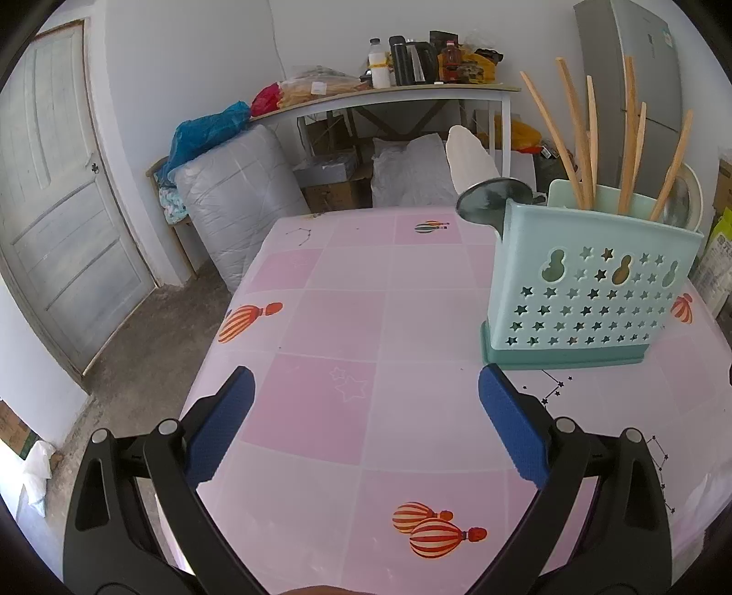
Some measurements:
Length of the straight line joining point (137, 326) and point (273, 236)?
A: 619 millimetres B: 285 millimetres C: 1344 millimetres D: 2918 millimetres
Answer: C
Along the viewing direction, how far away is point (290, 61)?
A: 1039 millimetres B: 1760 millimetres
Answer: B
In this picture, how far from the camera is point (273, 236)?
A: 956 millimetres B: 477 millimetres
Answer: B
Point (337, 509) is how far from the camera?
A: 44 millimetres B: 257 millimetres C: 79 millimetres D: 143 millimetres
Answer: D
Between point (353, 178) and point (459, 362), what's closest to the camera?
A: point (353, 178) B: point (459, 362)
Answer: B
Which object lies further away from the lens, point (217, 382) or point (137, 326)?
A: point (217, 382) B: point (137, 326)
Answer: B
Estimate the true distance between point (337, 509) and point (290, 61).
A: 2761 millimetres B: 684 millimetres C: 1734 millimetres D: 1089 millimetres
Answer: A
